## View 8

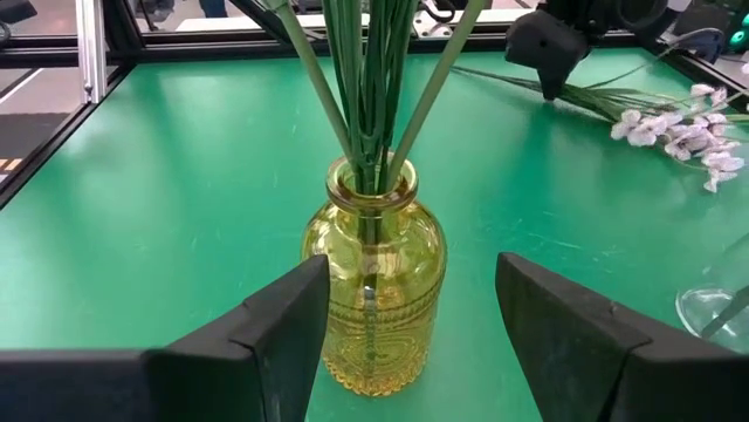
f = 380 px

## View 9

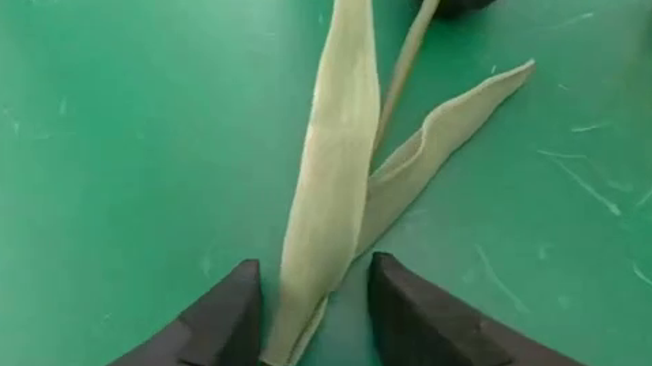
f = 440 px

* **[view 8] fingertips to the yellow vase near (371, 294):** 0.034 m.
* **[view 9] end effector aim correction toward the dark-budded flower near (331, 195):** Right 0.001 m and up 0.026 m.
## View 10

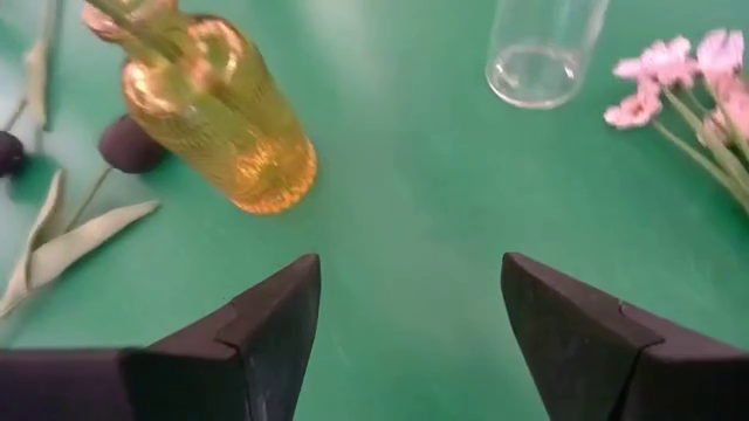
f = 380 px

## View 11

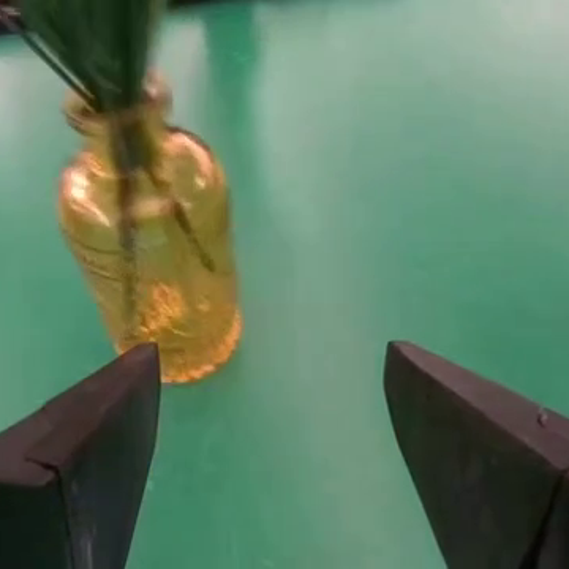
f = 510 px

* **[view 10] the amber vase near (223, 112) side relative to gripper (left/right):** Left.
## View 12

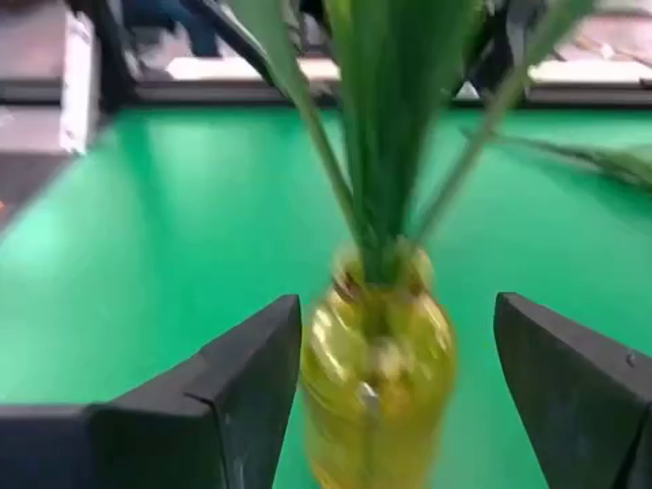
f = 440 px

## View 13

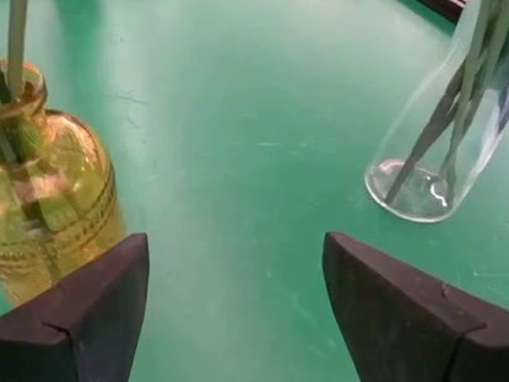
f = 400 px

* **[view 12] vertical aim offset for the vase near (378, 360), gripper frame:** Down 0.027 m.
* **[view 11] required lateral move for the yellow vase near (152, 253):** Left.
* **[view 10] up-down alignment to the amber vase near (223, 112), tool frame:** Up 0.038 m.
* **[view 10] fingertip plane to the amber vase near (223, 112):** 0.078 m.
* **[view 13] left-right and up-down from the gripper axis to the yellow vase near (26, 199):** Left 0.070 m and up 0.004 m.
